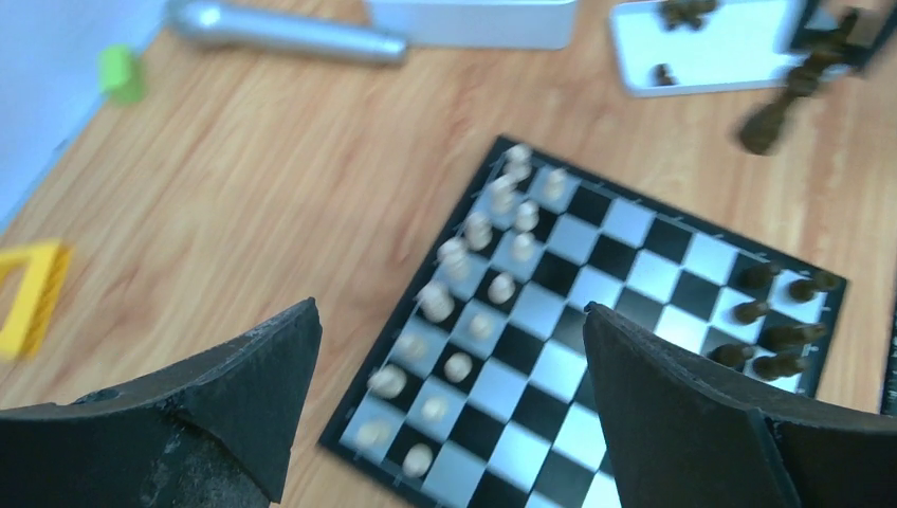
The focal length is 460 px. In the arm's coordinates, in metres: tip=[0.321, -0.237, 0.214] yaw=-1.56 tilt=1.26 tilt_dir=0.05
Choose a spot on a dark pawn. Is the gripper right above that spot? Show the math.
Dark pawn: pixel (780, 365)
Where the gripper would land: (483, 377)
Error right in the image ~ 0.189 m
Error up in the image ~ 0.005 m
Image right, in the arm's axes = (cos(yaw), sin(yaw)) = (cos(-1.56), sin(-1.56)) = (0.011, -1.000)
Image up, in the arm's axes = (-sin(yaw), cos(yaw)) = (1.000, 0.011)
Move = error right * image right + error up * image up = 0.189 * (0.011, -1.000) + 0.005 * (1.000, 0.011) = (0.007, -0.189) m
Goal = tip + move = (0.321, -0.237) + (0.007, -0.189) = (0.328, -0.426) m
Length of the move = sqrt(0.007**2 + (-0.189)**2) = 0.189 m
Lined up (within 0.02 m)? 0.189 >= 0.02, so no
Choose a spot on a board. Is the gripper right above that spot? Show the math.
Board: pixel (634, 256)
Where the gripper would land: (483, 377)
Error right in the image ~ 0.113 m
Error up in the image ~ 0.089 m
Image right, in the arm's axes = (cos(yaw), sin(yaw)) = (cos(-1.56), sin(-1.56)) = (0.011, -1.000)
Image up, in the arm's axes = (-sin(yaw), cos(yaw)) = (1.000, 0.011)
Move = error right * image right + error up * image up = 0.113 * (0.011, -1.000) + 0.089 * (1.000, 0.011) = (0.090, -0.112) m
Goal = tip + move = (0.321, -0.237) + (0.090, -0.112) = (0.411, -0.349) m
Length of the move = sqrt(0.090**2 + (-0.112)**2) = 0.144 m
Lined up (within 0.02 m)? 0.144 >= 0.02, so no
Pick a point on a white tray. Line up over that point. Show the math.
White tray: pixel (727, 57)
Where the gripper would land: (483, 377)
Error right in the image ~ 0.224 m
Error up in the image ~ 0.285 m
Image right, in the arm's axes = (cos(yaw), sin(yaw)) = (cos(-1.56), sin(-1.56)) = (0.011, -1.000)
Image up, in the arm's axes = (-sin(yaw), cos(yaw)) = (1.000, 0.011)
Move = error right * image right + error up * image up = 0.224 * (0.011, -1.000) + 0.285 * (1.000, 0.011) = (0.287, -0.221) m
Goal = tip + move = (0.321, -0.237) + (0.287, -0.221) = (0.608, -0.458) m
Length of the move = sqrt(0.287**2 + (-0.221)**2) = 0.362 m
Lined up before the move (within 0.02 m)? 0.362 >= 0.02, so no
